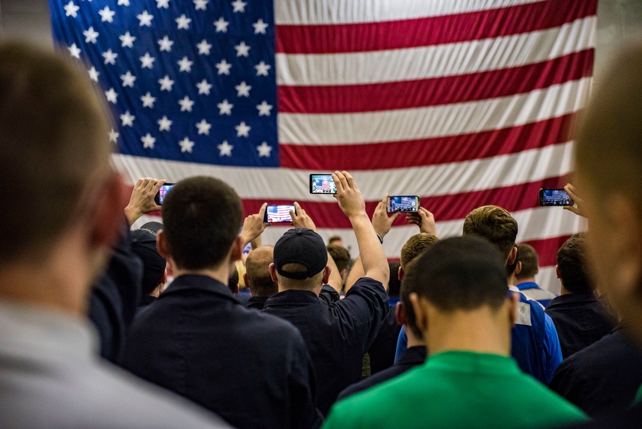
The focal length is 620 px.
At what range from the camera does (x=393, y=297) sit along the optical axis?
3254mm

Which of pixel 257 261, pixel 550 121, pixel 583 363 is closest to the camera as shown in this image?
pixel 583 363

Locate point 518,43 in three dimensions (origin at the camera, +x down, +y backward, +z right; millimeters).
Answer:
(-1863, -6723, 2157)

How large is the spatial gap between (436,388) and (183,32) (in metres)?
6.75

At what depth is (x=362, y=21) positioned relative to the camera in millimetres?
6977

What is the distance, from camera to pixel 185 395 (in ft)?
5.31

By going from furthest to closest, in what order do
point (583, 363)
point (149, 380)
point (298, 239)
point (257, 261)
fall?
1. point (257, 261)
2. point (298, 239)
3. point (583, 363)
4. point (149, 380)

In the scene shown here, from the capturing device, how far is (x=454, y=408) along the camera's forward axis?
1.09m

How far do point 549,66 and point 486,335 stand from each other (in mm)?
6150

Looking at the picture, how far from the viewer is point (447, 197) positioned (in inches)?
273

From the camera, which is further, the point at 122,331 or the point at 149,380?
the point at 149,380

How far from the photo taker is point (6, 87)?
56cm

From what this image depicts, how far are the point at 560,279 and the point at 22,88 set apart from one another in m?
2.77

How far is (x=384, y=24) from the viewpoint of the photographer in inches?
275

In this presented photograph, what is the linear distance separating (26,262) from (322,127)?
22.0ft

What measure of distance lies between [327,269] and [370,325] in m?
0.35

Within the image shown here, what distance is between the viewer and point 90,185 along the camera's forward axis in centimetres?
59

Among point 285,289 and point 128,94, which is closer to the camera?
point 285,289

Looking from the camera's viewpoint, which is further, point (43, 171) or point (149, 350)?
point (149, 350)

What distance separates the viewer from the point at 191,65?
23.5 ft

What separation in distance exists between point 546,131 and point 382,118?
5.89 ft

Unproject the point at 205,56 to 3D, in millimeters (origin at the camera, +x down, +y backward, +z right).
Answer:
(-1843, -7164, -1342)

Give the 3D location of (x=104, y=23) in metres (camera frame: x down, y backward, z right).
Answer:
(-2.19, -7.07, -2.49)
